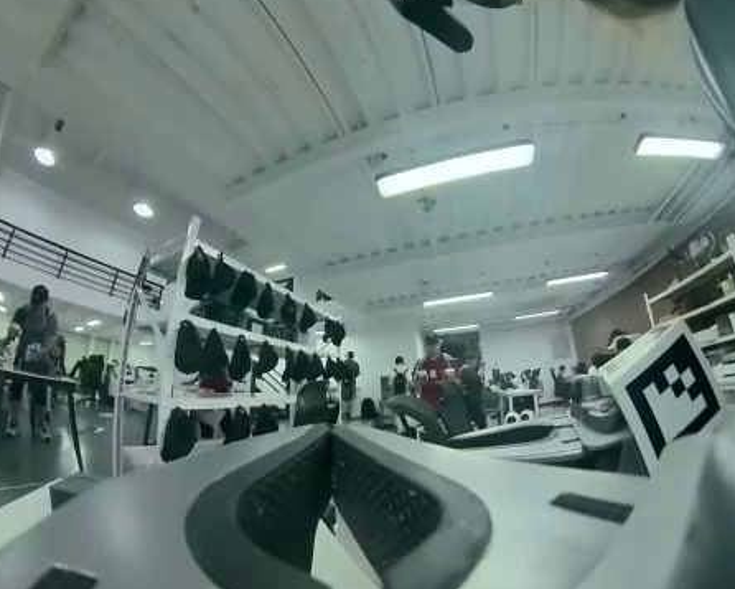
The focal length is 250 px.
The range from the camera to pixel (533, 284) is 4725mm.
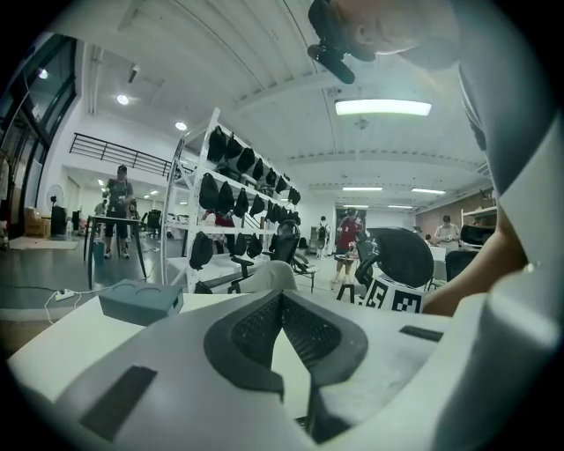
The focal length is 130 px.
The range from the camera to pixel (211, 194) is 834mm.
